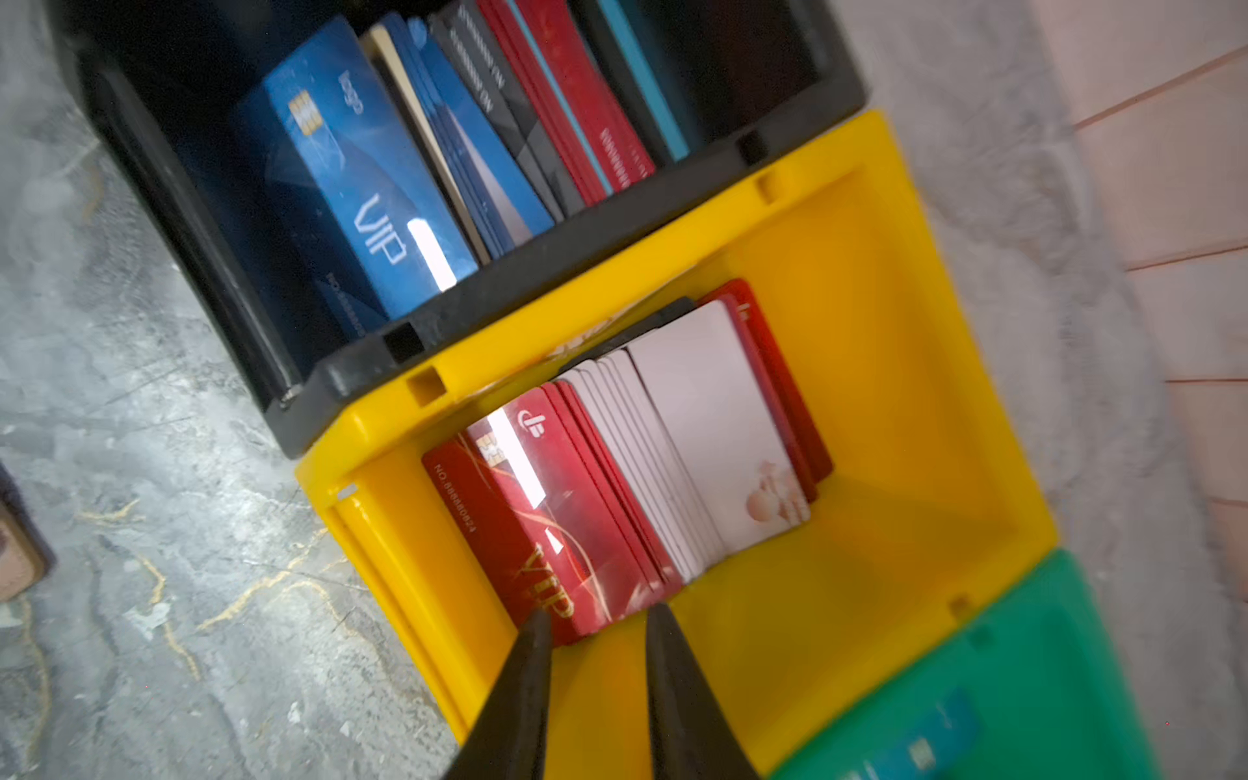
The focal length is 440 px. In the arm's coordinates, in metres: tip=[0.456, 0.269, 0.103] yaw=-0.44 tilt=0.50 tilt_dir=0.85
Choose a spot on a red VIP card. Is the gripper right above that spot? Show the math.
Red VIP card: at (541, 541)
Where the gripper would land: (564, 533)
Gap right in the picture ≈ -0.008 m
Gap up in the picture ≈ -0.003 m
Picture right, in the arm's axes = (cos(yaw), sin(yaw)) = (cos(-0.44), sin(-0.44)) = (0.905, -0.426)
Picture up, in the arm's axes = (-sin(yaw), cos(yaw)) = (0.426, 0.905)
Move = gap right × picture right + gap up × picture up = -0.008 × (0.905, -0.426) + (-0.003) × (0.426, 0.905) = (-0.009, 0.001) m
Goal = tip + move = (0.456, 0.269) + (-0.009, 0.001) = (0.447, 0.270) m
Distance to move = √((-0.009)² + 0.001²) = 0.009 m
Lined up (within 0.02 m)? 0.009 < 0.02, so yes
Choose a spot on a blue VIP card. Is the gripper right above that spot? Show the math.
Blue VIP card: at (378, 203)
Where the gripper would land: (564, 533)
Gap right in the picture ≈ -0.061 m
Gap up in the picture ≈ 0.108 m
Picture right, in the arm's axes = (cos(yaw), sin(yaw)) = (cos(-0.44), sin(-0.44)) = (0.905, -0.426)
Picture up, in the arm's axes = (-sin(yaw), cos(yaw)) = (0.426, 0.905)
Move = gap right × picture right + gap up × picture up = -0.061 × (0.905, -0.426) + 0.108 × (0.426, 0.905) = (-0.009, 0.124) m
Goal = tip + move = (0.456, 0.269) + (-0.009, 0.124) = (0.447, 0.393) m
Distance to move = √((-0.009)² + 0.124²) = 0.124 m
Lined up (within 0.02 m)? 0.124 ≥ 0.02, so no
